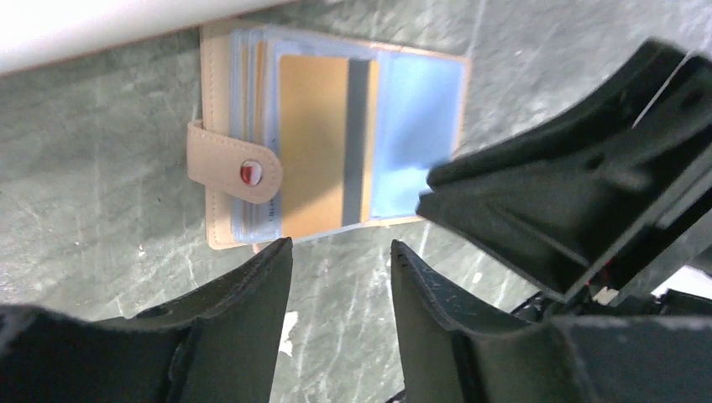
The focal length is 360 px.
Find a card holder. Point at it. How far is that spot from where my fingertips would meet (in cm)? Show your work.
Where the fingertips would meet: at (340, 246), depth: about 14.9 cm
Card holder: at (342, 104), depth: about 17.3 cm
Ahead = object depth - fingertip depth = 17.3 - 14.9 = 2.4 cm
Right of the fingertips: about 0.0 cm
Down from the fingertips: about -6.5 cm
Distance = sqrt(ahead^2 + right^2 + down^2) = sqrt(2.4^2 + 0.0^2 + (-6.5)^2) = 6.9 cm
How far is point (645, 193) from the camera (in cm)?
13.5
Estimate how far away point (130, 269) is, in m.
0.162
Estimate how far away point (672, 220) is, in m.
0.137
